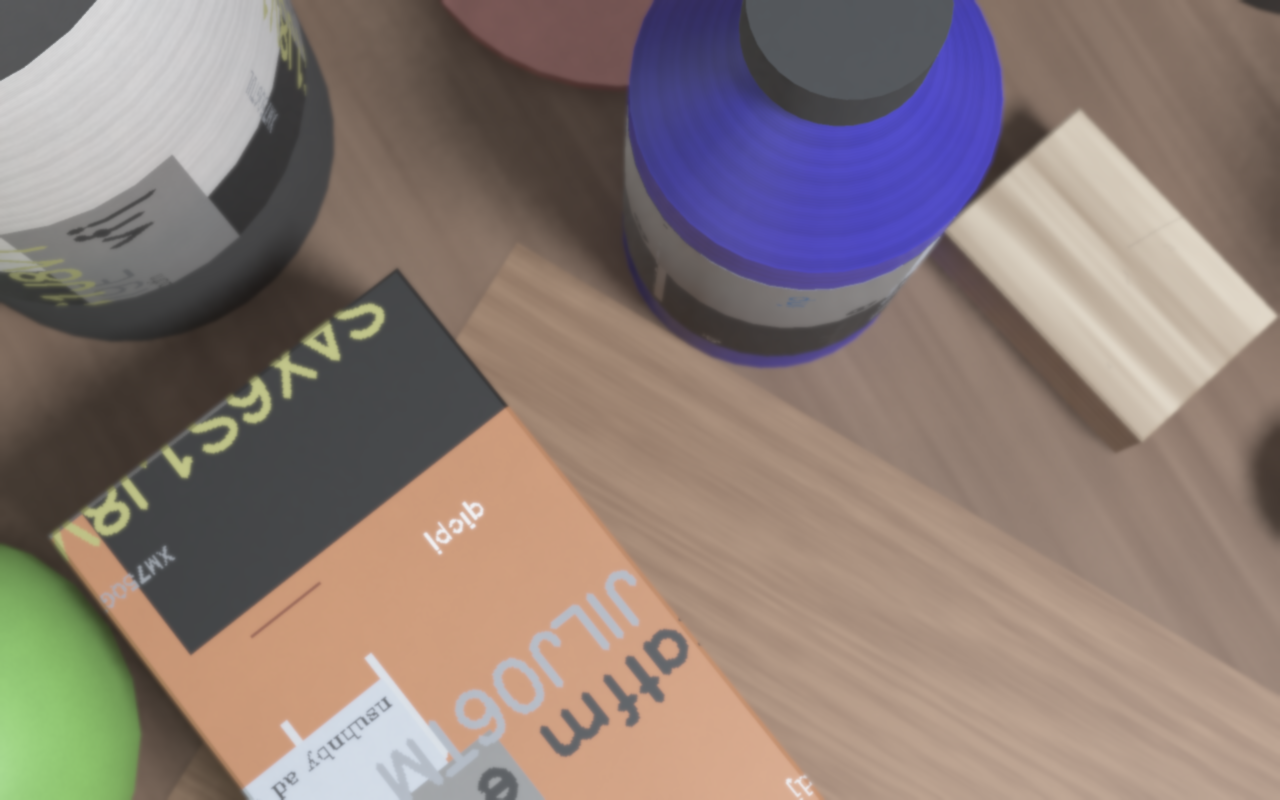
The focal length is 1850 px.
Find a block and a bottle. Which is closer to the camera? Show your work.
Block: at (1100, 283), depth ≈ 37.9 cm
Bottle: at (798, 163), depth ≈ 28.6 cm
Compare the depths: 28.6 < 37.9
Answer: bottle
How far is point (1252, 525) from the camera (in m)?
0.394
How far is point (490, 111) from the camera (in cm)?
40.3
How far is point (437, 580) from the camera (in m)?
0.324
